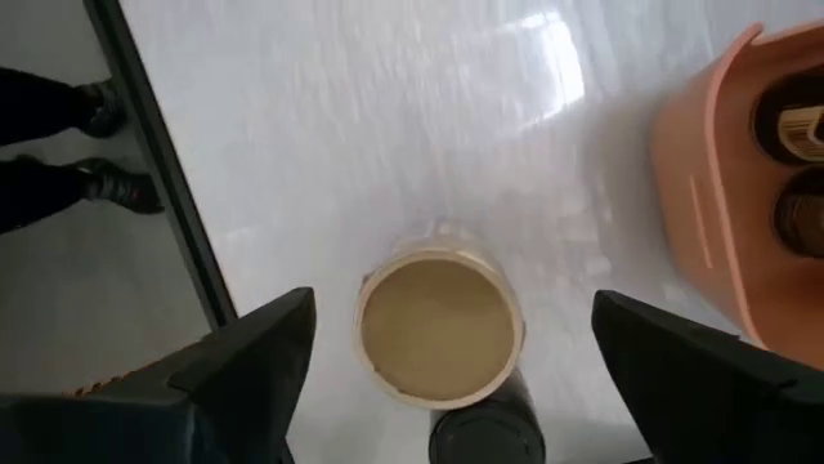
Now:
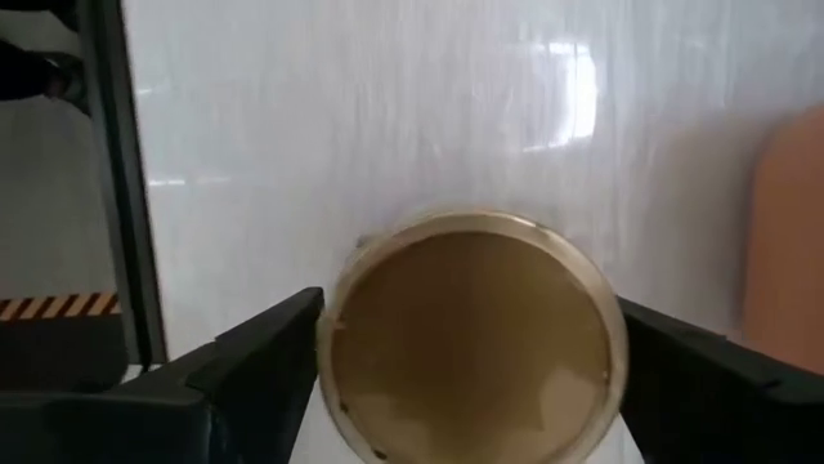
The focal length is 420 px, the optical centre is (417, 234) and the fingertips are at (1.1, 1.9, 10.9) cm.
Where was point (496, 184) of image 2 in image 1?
[487, 179]
